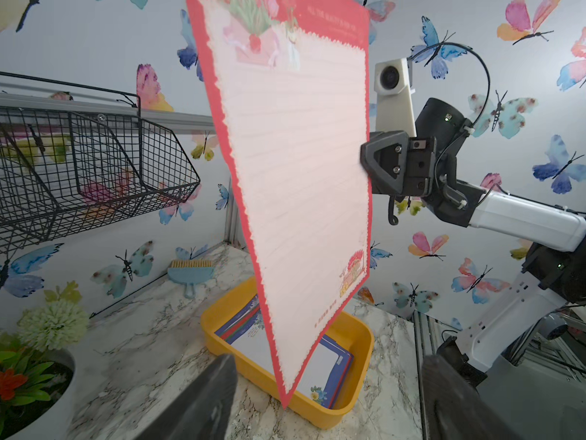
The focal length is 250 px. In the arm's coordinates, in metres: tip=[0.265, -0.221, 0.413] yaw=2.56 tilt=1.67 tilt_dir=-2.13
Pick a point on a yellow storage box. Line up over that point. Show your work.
Yellow storage box: at (329, 417)
Where the gripper would land: below the image
Error right in the image ≈ 0.085 m
Error up in the image ≈ 0.213 m
Image right, in the arm's axes = (cos(yaw), sin(yaw)) = (cos(2.56), sin(2.56)) = (-0.836, 0.549)
Image up, in the arm's axes = (-sin(yaw), cos(yaw)) = (-0.549, -0.836)
Move = error right · image right + error up · image up = 0.085 · (-0.836, 0.549) + 0.213 · (-0.549, -0.836) = (-0.188, -0.131) m
New position = tip + move = (0.265, -0.221) + (-0.188, -0.131) = (0.077, -0.352) m
Length of the move = √((-0.188)² + (-0.131)²) = 0.229 m
Lined up before the move (within 0.02 m)? 0.229 ≥ 0.02, so no
